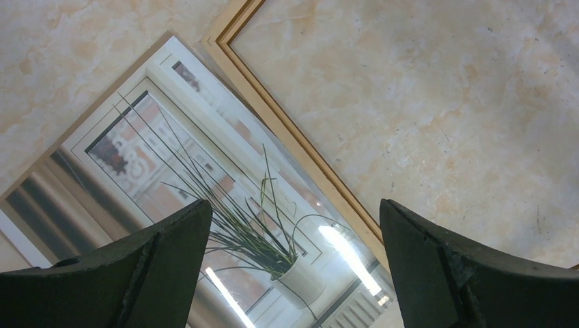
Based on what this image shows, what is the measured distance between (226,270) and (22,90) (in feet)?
1.053

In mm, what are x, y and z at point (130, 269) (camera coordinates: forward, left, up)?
(75, 42, -27)

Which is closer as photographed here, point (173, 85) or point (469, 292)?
point (469, 292)

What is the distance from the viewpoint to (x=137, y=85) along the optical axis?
343mm

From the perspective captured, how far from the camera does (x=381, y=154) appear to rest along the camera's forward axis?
13.39 inches

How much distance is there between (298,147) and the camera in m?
0.337

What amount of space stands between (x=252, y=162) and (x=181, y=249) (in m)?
0.232

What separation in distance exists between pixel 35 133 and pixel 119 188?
120 mm

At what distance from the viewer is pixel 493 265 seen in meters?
0.065

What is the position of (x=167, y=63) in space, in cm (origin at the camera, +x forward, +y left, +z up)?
(34.4, 14.9, 11.7)

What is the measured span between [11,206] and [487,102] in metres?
0.567

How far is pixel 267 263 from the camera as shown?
1.088 ft

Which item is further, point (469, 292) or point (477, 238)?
point (477, 238)

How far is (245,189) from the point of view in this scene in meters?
0.336

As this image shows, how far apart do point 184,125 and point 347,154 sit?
0.626 feet

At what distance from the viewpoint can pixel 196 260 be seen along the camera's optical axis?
0.124m

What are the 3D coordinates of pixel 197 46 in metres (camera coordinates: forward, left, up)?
(0.347, 0.114, 0.138)

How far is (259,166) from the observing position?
1.106 feet

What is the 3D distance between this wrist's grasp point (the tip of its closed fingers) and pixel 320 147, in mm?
196

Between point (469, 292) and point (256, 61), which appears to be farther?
point (256, 61)

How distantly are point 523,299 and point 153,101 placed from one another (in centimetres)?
36.7

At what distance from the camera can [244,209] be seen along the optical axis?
1.098 feet

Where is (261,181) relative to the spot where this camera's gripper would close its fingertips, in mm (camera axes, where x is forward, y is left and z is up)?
(187, 37, 0)

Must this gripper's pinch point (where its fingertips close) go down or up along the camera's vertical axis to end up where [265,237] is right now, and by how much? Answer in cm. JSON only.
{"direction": "down", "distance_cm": 6.3}

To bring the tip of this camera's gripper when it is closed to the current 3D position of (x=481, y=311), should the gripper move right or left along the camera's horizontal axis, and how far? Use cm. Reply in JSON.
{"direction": "right", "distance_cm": 4.2}
